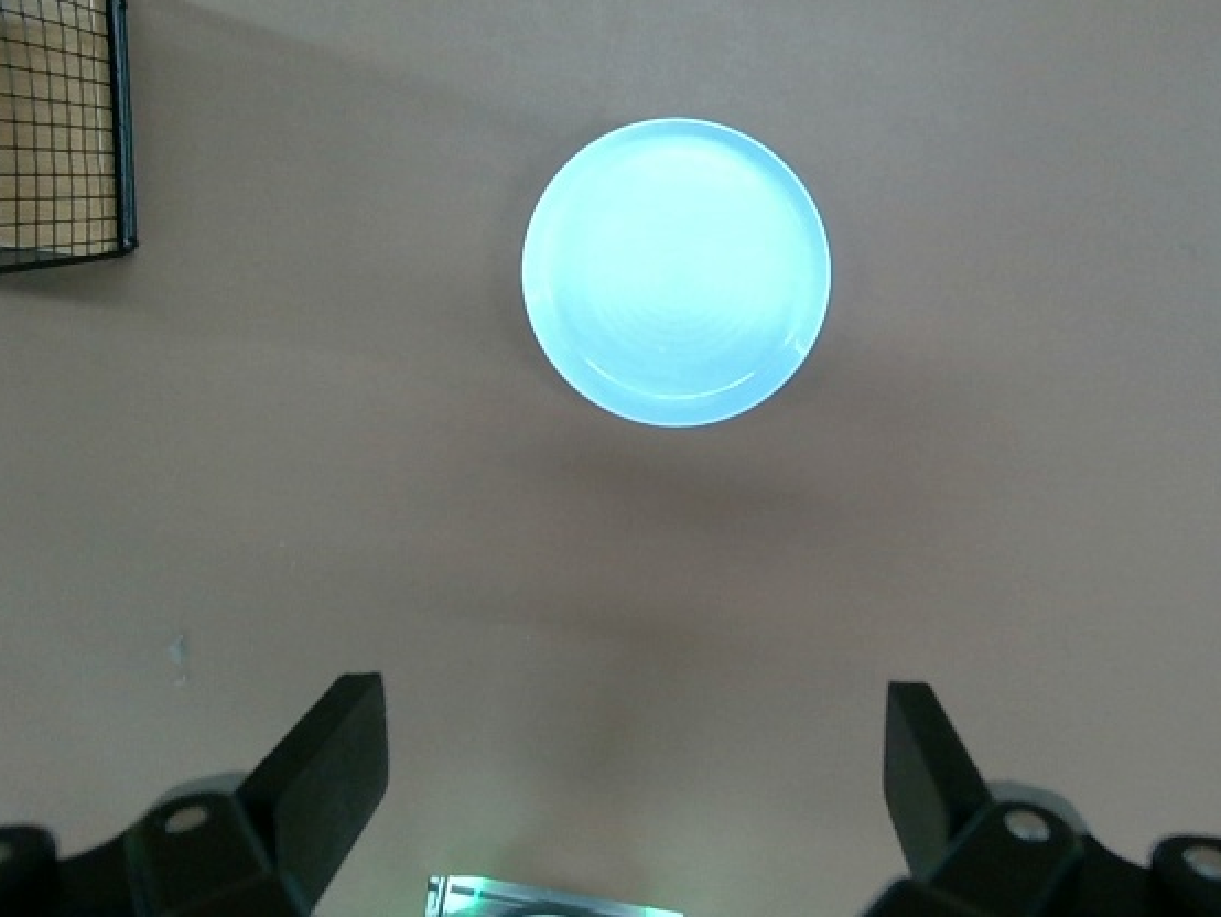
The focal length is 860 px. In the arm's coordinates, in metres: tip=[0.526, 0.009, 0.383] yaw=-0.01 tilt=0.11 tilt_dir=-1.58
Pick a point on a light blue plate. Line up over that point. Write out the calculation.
Light blue plate: at (677, 261)
Spot straight below the gripper: (676, 349)
Gap right in the image ≈ 0.001 m
Gap up in the image ≈ 0.055 m
Image right, in the arm's axes = (cos(yaw), sin(yaw)) = (cos(-0.01), sin(-0.01)) = (1.000, -0.010)
Image up, in the arm's axes = (-sin(yaw), cos(yaw)) = (0.010, 1.000)
Move = gap right * image right + gap up * image up = 0.001 * (1.000, -0.010) + 0.055 * (0.010, 1.000) = (0.002, 0.055) m
New position = tip + move = (0.526, 0.009) + (0.002, 0.055) = (0.528, 0.064) m
Length of the move = sqrt(0.002^2 + 0.055^2) = 0.055 m
Lined up already (within 0.02 m)? 0.055 >= 0.02, so no
